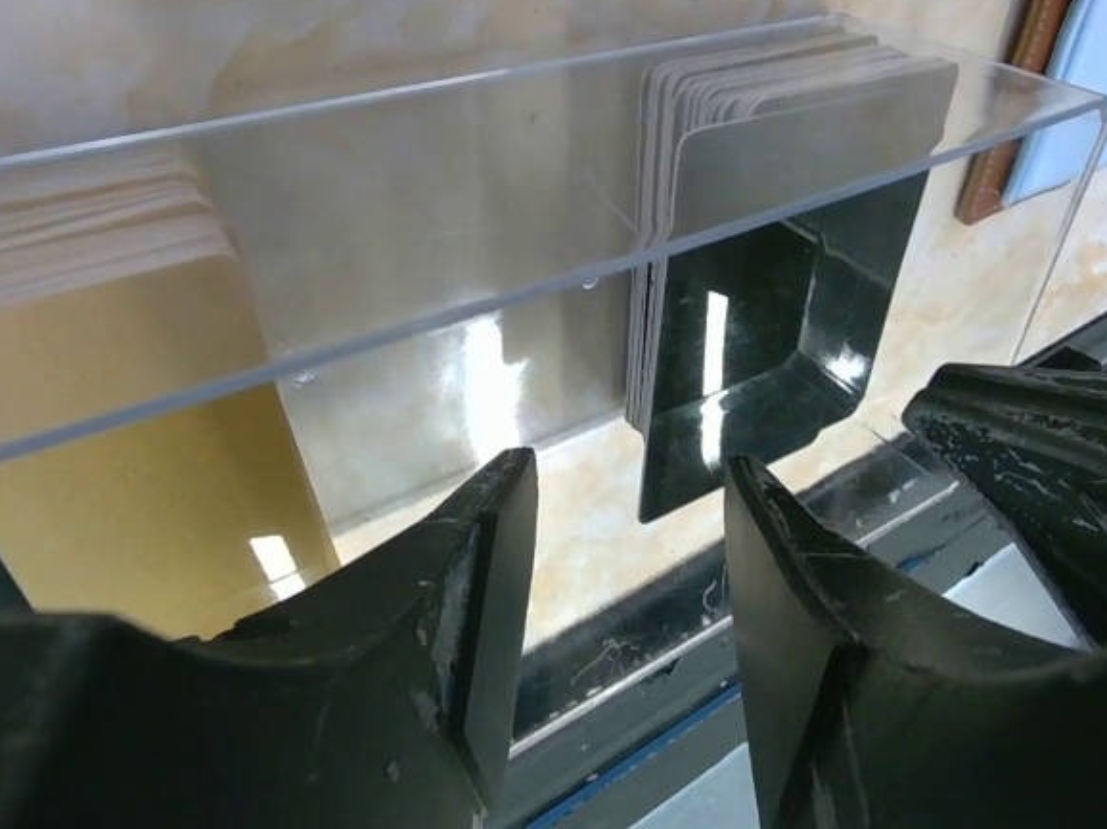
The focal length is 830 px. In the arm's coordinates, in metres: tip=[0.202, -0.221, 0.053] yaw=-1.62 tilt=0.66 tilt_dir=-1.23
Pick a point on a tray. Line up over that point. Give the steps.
Tray: at (372, 100)
Going straight down, the gripper lands at: (508, 363)
Gap right in the image ≈ -0.021 m
Gap up in the image ≈ 0.061 m
Image right, in the arm's axes = (cos(yaw), sin(yaw)) = (cos(-1.62), sin(-1.62)) = (-0.049, -0.999)
Image up, in the arm's axes = (-sin(yaw), cos(yaw)) = (0.999, -0.049)
Move = gap right × image right + gap up × image up = -0.021 × (-0.049, -0.999) + 0.061 × (0.999, -0.049) = (0.062, 0.018) m
Goal = tip + move = (0.202, -0.221) + (0.062, 0.018) = (0.264, -0.203) m
Distance to move = √(0.062² + 0.018²) = 0.065 m
Lined up to begin with (within 0.02 m)? 0.065 ≥ 0.02, so no
